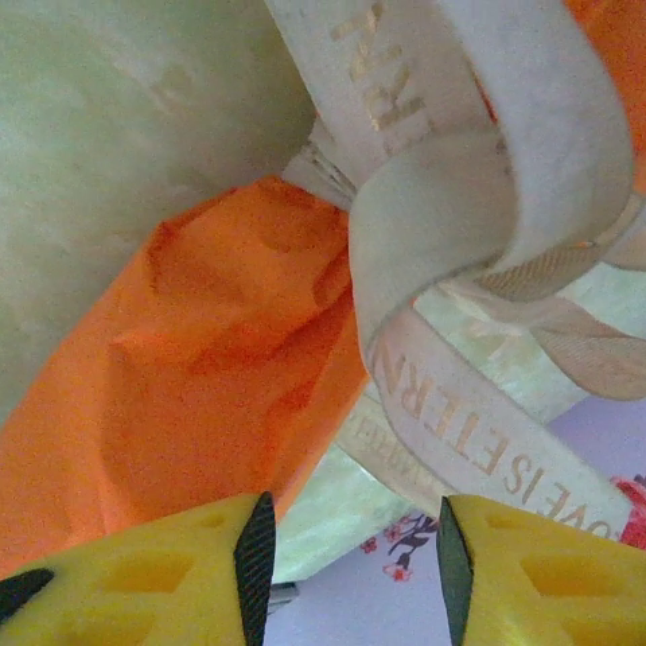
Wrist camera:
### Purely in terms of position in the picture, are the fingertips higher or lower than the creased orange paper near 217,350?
In the picture, the fingertips appear lower than the creased orange paper near 217,350.

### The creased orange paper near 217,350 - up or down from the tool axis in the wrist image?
In the picture, up.

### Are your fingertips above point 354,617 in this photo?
Yes.

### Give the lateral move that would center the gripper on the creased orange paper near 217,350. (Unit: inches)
About 1.0 in left.

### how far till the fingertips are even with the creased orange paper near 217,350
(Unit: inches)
0.6 in or so.

